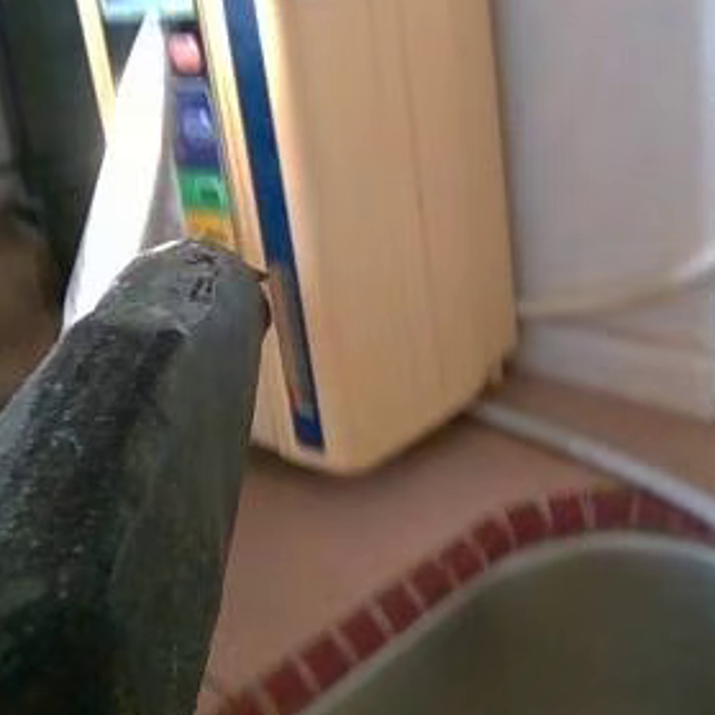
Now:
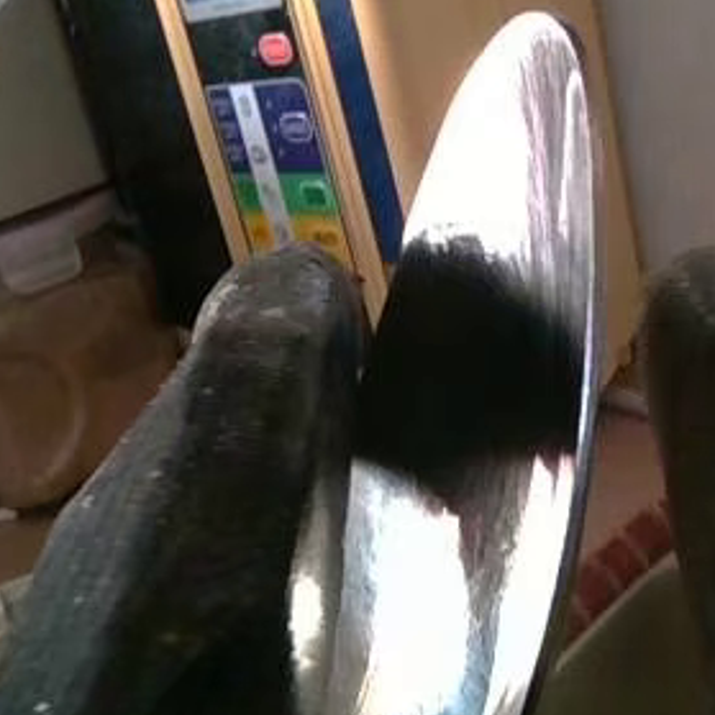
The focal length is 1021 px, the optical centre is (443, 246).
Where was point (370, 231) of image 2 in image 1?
[257, 234]
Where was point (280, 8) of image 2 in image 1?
[193, 17]
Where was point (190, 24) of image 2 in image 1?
[107, 22]
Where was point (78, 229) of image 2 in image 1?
out of view
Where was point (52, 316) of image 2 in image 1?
out of view
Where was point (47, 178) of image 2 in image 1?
out of view
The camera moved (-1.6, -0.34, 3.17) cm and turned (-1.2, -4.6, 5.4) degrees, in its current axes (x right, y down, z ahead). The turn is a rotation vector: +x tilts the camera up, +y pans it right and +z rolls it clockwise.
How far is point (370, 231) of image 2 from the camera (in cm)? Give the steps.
Same point in image 1: (257, 234)
Lens distortion: small
Without the rotation = (257, 234) rotated by (1.2, 4.6, -5.4) degrees = (339, 226)
Parallax in x = 339 - 370 = -31 px
Pixels from centre = 339 - 443 = -104 px
Depth = (focal length · move right - pixels from centre · move ahead) / parallax = (1021 · (-1.6) - (-104) · 3.17) / (-31) = (-1633.6 - (-329.68)) / (-31) = -1303.92 / (-31) = 42.1 cm
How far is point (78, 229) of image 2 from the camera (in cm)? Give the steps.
Same point in image 1: out of view, so can't triangulate
Depth by eye ≈ 52.4 cm
